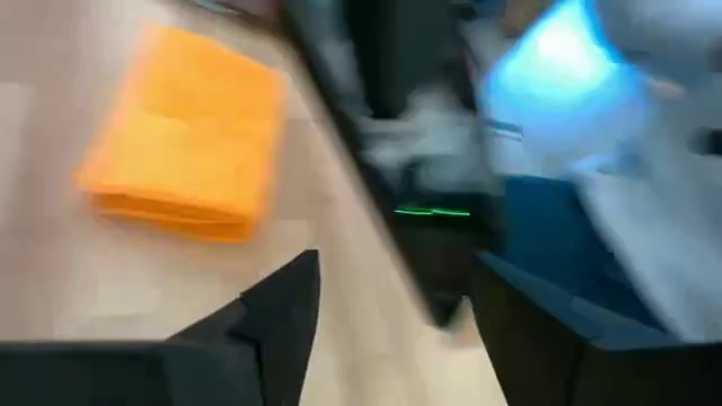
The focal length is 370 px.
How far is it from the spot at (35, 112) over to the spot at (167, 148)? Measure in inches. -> About 3.4 inches.
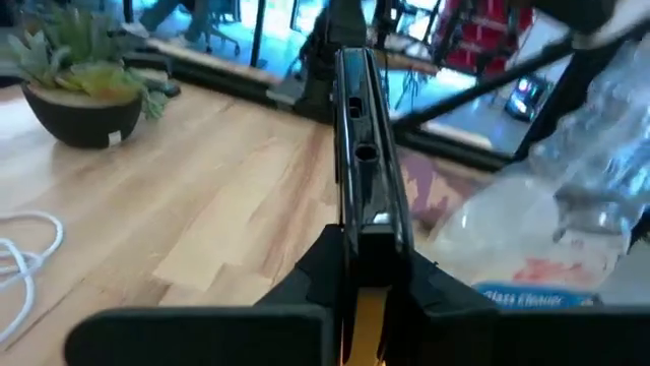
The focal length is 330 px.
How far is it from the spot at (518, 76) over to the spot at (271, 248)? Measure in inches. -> About 16.7 inches.
